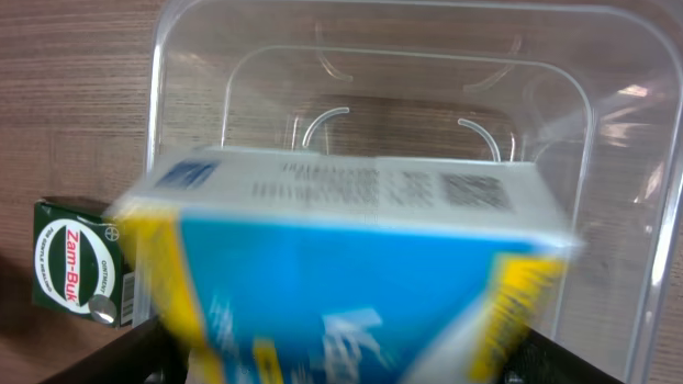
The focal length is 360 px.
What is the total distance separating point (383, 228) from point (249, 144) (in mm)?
155

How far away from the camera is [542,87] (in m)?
0.17

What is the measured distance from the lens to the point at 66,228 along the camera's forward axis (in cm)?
19.6

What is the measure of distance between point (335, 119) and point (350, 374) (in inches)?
5.63

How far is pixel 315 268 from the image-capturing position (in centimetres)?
6.5

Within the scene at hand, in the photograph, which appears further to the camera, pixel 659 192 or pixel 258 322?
pixel 659 192

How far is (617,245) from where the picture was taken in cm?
16.8

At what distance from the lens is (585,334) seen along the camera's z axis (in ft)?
0.57

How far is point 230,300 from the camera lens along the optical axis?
2.65 inches

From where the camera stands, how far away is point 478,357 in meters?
0.07

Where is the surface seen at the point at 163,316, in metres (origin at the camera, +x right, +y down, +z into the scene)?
(-0.036, 0.025, 0.072)

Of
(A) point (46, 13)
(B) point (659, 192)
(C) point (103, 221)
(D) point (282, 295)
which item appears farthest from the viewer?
(A) point (46, 13)

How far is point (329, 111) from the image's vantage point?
191mm

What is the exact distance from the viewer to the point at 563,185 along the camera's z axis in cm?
17.2

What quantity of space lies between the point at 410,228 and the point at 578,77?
157 mm

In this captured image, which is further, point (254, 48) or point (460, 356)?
point (254, 48)

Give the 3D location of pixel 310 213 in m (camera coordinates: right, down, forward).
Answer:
(-0.006, 0.004, 0.065)

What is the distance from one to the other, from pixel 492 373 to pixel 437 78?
0.471 ft

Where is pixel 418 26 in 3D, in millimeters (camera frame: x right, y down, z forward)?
(39, -84, 180)

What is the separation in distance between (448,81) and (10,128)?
280 mm

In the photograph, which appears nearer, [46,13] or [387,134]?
[387,134]

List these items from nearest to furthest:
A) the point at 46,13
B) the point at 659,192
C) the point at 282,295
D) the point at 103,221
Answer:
the point at 282,295
the point at 659,192
the point at 103,221
the point at 46,13

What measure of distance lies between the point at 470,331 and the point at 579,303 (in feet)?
0.47
